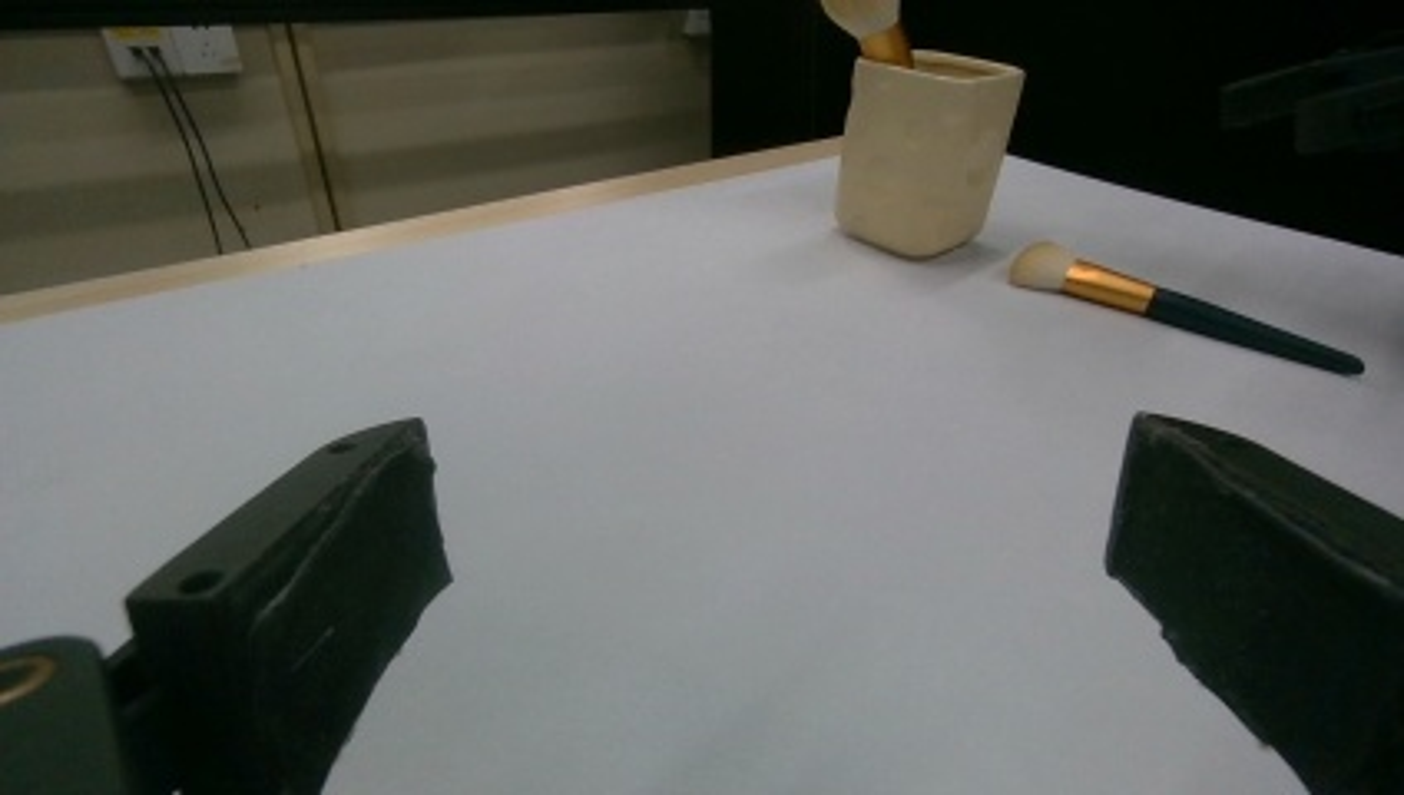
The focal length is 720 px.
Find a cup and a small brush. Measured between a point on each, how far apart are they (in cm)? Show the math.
Cup: at (928, 124), depth ≈ 40.3 cm
Small brush: at (1044, 269), depth ≈ 41.7 cm
Difference across the image ≈ 10.8 cm
Depth difference = 41.7 - 40.3 = 1.4 cm
Straight-line distance = √(difference across the image² + depth difference²) = √(10.8² + 1.4²) = 10.9 cm
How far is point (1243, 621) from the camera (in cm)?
6.9
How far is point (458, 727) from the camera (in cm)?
18.2
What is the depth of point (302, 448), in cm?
27.1
